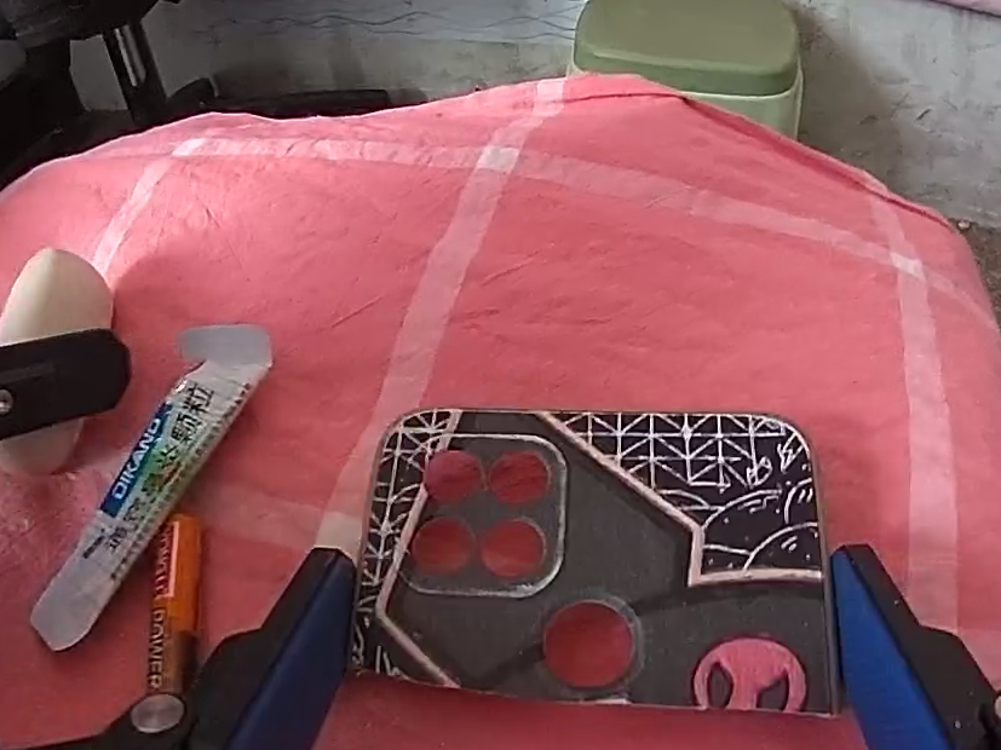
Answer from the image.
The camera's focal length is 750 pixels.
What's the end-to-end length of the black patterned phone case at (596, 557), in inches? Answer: approx. 2.9 in
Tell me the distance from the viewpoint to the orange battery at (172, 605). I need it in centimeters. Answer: approx. 11.3 cm
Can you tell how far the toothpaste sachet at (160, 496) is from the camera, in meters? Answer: approx. 0.126 m
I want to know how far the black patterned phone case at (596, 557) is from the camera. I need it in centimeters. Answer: approx. 11.1 cm
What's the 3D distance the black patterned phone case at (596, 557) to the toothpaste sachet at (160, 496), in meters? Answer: approx. 0.085 m
